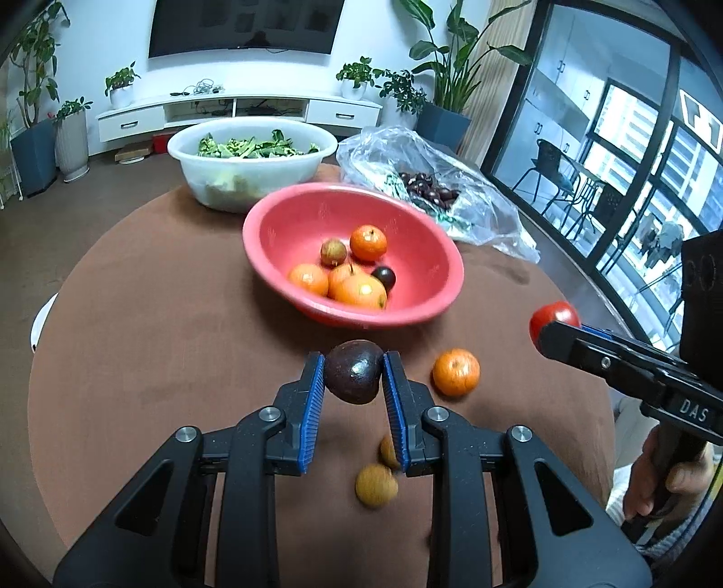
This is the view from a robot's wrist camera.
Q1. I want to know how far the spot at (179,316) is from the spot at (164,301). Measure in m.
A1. Looks like 0.027 m.

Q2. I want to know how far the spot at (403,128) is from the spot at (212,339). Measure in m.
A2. Looks like 0.372 m.

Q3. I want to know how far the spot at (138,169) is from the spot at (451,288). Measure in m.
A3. Looks like 1.975 m.

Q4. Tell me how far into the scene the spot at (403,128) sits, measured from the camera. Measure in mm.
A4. 360 mm from the camera.

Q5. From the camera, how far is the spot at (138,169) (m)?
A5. The spot at (138,169) sits about 1.287 m away.

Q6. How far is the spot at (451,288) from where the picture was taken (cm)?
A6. 21.4 cm or so.

